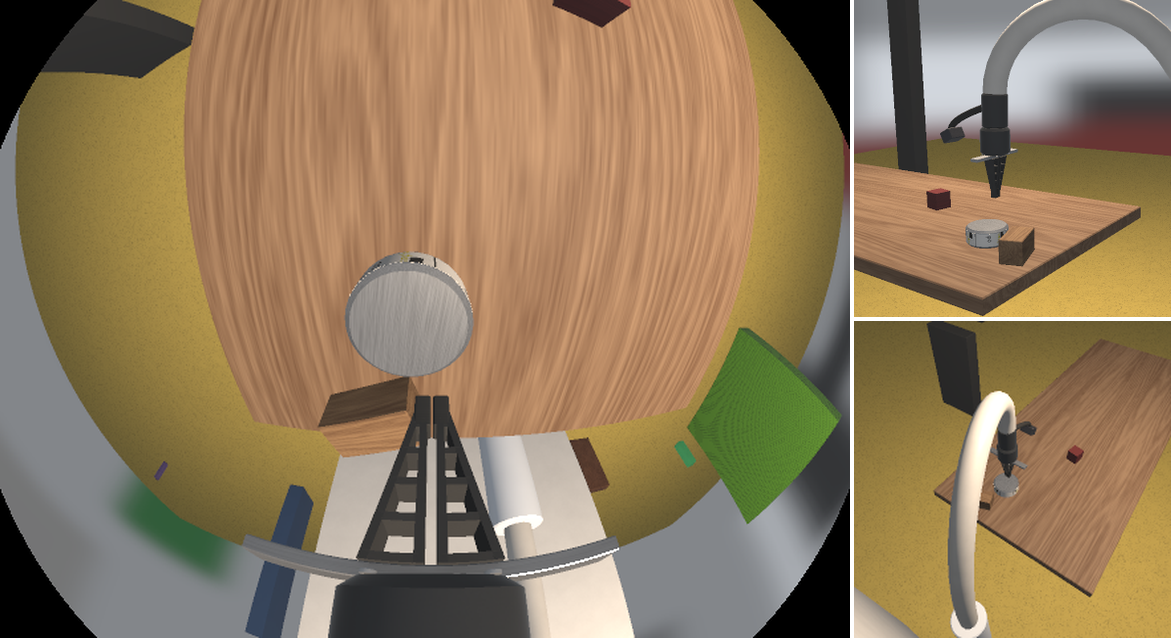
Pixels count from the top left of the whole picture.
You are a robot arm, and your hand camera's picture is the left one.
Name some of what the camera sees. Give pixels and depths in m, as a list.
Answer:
- block [370,417]: 0.208 m
- can [409,315]: 0.177 m

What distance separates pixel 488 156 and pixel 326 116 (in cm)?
11.3

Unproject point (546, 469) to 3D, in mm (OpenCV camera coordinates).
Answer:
(301, 370, 594)

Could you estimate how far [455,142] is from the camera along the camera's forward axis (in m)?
0.159

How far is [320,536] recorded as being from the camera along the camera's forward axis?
43.9 cm

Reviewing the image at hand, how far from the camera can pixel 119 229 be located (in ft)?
2.457

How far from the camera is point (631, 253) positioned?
0.613 feet

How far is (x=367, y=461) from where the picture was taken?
632 millimetres

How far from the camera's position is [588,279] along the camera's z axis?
199 mm

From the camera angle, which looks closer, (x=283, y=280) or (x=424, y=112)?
(x=424, y=112)

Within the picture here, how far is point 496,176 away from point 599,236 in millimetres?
92

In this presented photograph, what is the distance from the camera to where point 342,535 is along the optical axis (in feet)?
1.472

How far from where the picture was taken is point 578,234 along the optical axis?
0.602ft

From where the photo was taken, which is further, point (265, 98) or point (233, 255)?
point (233, 255)

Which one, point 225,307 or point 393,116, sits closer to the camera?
point 393,116

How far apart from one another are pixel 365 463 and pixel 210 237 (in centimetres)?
60.9

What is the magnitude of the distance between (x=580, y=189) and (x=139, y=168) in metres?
1.511

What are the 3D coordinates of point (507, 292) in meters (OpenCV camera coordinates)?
(0.062, -0.019, 0.206)
